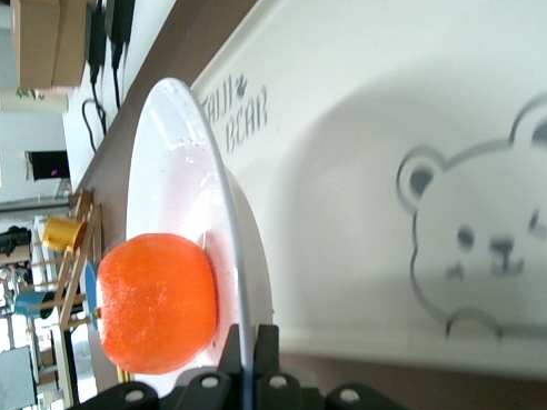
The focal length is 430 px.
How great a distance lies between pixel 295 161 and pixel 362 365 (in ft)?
0.491

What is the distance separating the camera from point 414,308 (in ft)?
0.785

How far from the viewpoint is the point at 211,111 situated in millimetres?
429

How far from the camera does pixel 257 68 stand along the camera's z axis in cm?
35.4

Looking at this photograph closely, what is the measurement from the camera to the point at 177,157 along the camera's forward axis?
227 mm

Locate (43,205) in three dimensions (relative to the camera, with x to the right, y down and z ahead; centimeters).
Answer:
(-59.9, 0.0, 113.3)

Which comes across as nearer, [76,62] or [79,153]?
[76,62]

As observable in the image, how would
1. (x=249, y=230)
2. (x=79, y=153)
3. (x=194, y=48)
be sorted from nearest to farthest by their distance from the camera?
(x=249, y=230) < (x=194, y=48) < (x=79, y=153)

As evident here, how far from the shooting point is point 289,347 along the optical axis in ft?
1.153

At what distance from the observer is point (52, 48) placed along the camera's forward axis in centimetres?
90.2

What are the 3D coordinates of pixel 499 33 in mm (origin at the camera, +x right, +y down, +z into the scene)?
(100, -76, 184)

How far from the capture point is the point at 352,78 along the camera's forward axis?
0.263 meters

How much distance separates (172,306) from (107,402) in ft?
0.307

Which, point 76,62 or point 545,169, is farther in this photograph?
point 76,62

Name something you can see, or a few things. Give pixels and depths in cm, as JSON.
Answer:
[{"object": "orange", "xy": [155, 302], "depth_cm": 20.1}, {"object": "plate", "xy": [192, 181], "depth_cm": 22.7}]

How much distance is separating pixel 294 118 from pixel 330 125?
43 millimetres

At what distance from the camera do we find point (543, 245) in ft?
0.577

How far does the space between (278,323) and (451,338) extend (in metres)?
0.168
